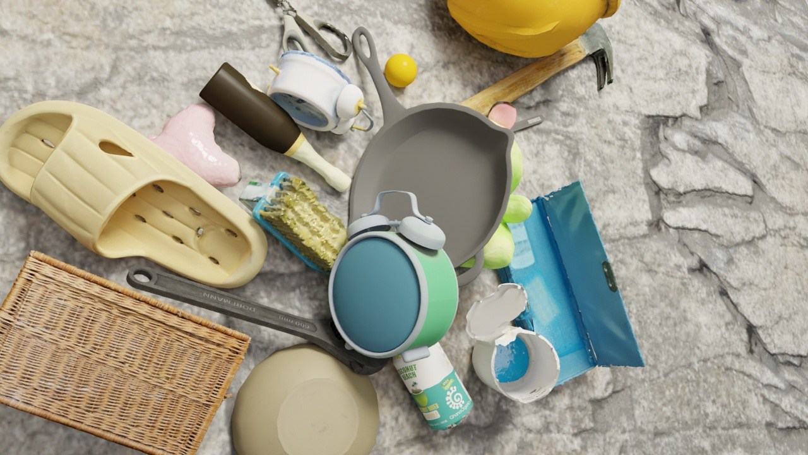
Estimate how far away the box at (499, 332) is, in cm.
62.7
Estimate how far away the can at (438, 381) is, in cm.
63.5
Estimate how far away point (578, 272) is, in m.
0.646
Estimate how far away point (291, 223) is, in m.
0.582
